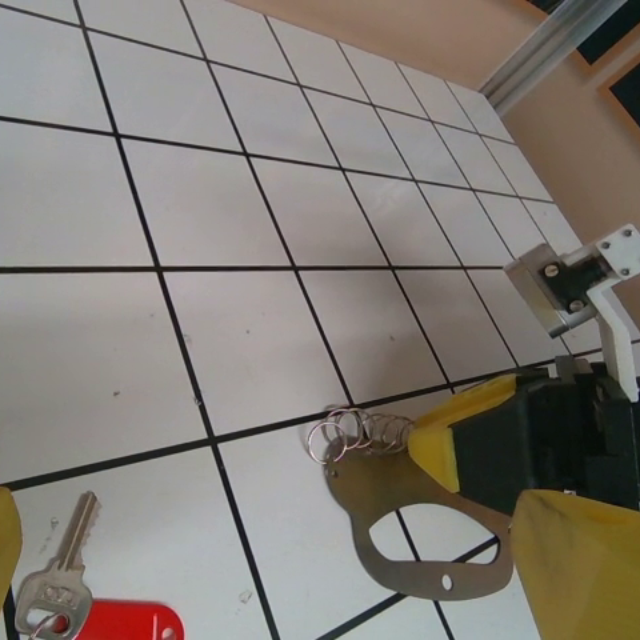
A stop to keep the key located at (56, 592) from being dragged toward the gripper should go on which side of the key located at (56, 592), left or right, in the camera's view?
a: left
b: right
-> b
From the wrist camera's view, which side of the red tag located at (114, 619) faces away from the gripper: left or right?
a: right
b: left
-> b
